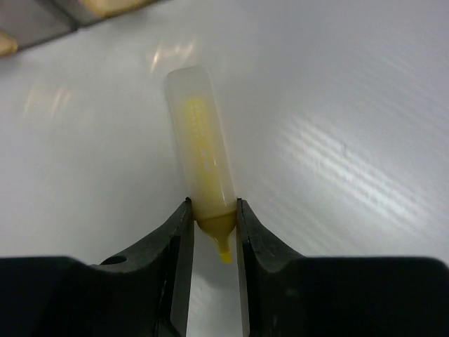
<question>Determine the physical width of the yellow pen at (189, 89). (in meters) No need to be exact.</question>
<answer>The estimated width of the yellow pen at (189, 89) is 0.02 meters.</answer>
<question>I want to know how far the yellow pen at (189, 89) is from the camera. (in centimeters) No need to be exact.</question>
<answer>From the lens, the yellow pen at (189, 89) is about 15 centimeters away.</answer>
